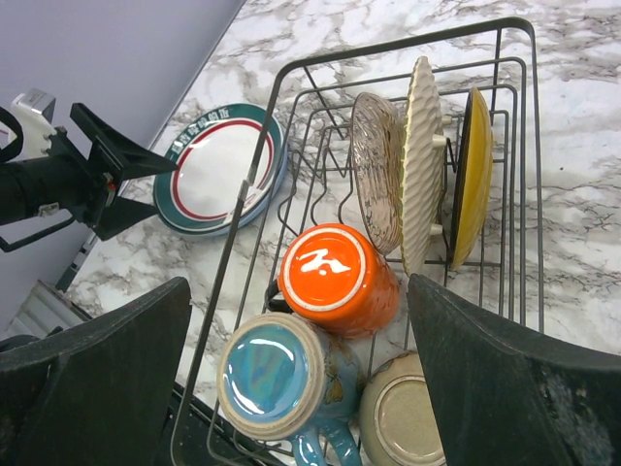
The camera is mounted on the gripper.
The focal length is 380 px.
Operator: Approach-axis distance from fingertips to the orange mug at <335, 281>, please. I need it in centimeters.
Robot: approx. 8.2cm
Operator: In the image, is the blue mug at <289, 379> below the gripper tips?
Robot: yes
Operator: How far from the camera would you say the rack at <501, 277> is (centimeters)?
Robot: approx. 34.4cm
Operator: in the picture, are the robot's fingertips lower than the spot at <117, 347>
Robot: no
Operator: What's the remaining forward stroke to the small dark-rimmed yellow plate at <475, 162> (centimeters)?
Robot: approx. 11.7cm
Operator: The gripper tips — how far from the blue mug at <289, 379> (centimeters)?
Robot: approx. 12.5cm
